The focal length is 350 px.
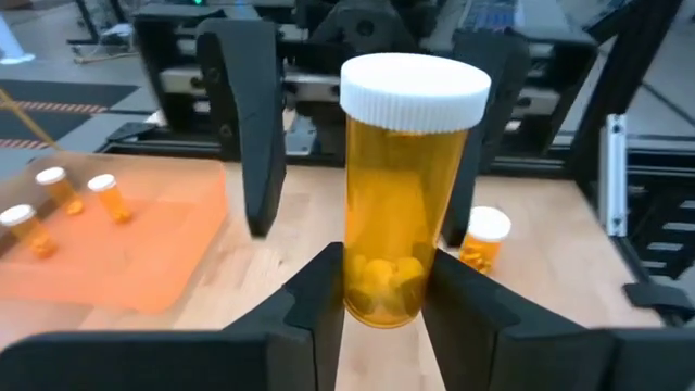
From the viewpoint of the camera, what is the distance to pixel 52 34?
3923mm

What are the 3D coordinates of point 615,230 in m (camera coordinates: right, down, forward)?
(0.322, 0.039, 0.424)

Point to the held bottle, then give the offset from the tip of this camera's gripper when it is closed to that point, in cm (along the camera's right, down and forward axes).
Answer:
(407, 196), offset (0.0, -2.0, -4.5)

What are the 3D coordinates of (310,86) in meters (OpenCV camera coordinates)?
(-0.017, -0.047, 0.147)

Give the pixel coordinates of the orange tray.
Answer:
(163, 255)

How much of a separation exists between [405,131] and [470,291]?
3.8 centimetres

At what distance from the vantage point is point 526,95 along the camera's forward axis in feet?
0.484

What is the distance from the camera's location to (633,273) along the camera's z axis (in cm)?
37.8

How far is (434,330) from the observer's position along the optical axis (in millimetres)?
89

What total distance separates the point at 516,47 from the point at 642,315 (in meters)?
0.356

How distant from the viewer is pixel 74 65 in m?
3.303

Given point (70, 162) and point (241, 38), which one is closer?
point (241, 38)

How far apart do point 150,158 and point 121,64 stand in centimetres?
367.5

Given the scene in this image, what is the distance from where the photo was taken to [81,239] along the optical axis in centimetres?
42.9

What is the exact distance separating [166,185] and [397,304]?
46.6 centimetres

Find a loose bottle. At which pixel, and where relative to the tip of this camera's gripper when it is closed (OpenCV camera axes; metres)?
[480,236], offset (0.116, 0.017, 0.232)

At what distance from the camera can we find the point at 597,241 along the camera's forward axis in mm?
414

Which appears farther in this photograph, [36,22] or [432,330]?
[36,22]

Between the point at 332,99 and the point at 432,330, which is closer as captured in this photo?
the point at 432,330

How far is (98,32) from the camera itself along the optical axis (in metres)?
3.567
